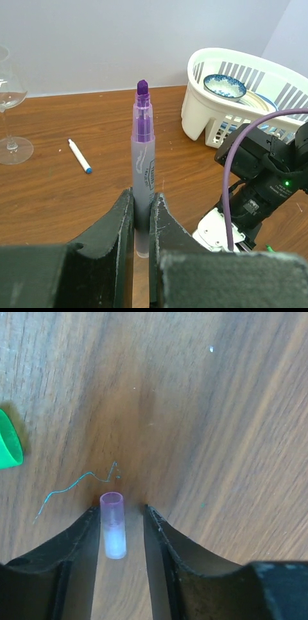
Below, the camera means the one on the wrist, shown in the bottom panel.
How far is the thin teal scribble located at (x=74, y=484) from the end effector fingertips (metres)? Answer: 0.029
